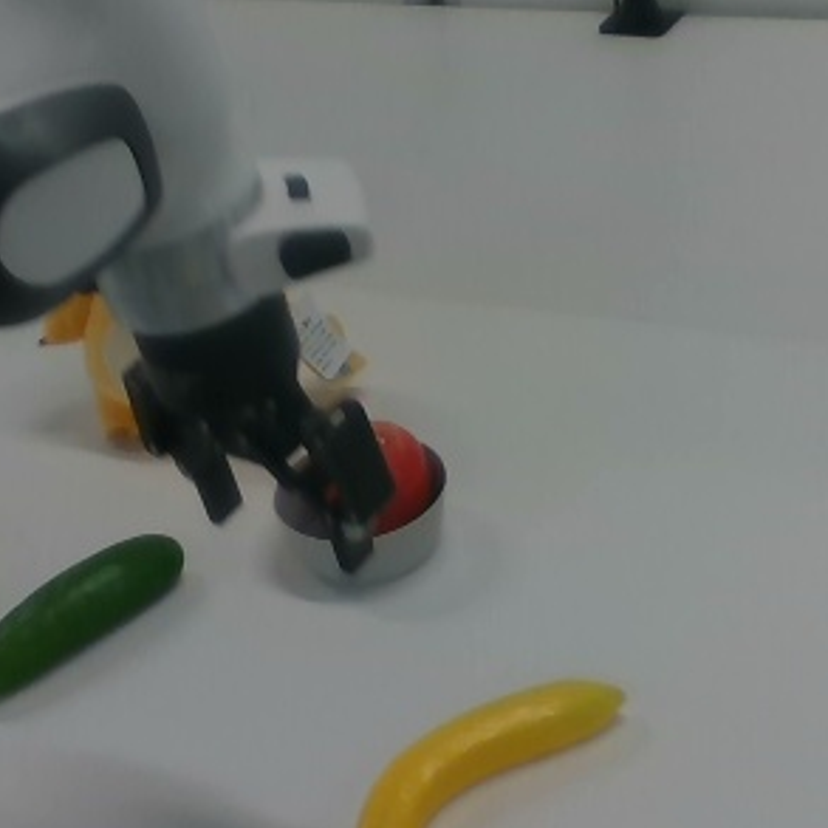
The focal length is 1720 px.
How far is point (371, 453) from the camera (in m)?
0.823
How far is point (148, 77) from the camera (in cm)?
69.6
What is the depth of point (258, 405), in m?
0.818
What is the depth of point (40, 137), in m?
0.658
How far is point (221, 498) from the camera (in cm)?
92.0
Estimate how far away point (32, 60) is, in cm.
66.6
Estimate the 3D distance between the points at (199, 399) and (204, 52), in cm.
16.8
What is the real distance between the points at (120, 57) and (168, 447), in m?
0.275
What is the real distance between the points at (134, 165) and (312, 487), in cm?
21.3
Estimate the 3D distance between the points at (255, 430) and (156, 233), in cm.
13.5
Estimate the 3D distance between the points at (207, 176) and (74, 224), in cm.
8.2
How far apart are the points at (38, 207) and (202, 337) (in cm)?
14.0
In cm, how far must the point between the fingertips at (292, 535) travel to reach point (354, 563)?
5.0
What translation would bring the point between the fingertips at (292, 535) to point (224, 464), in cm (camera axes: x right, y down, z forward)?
-3.7, -3.7, 1.2
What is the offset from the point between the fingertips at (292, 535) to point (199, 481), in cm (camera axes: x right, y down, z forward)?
-4.9, -2.8, 0.0
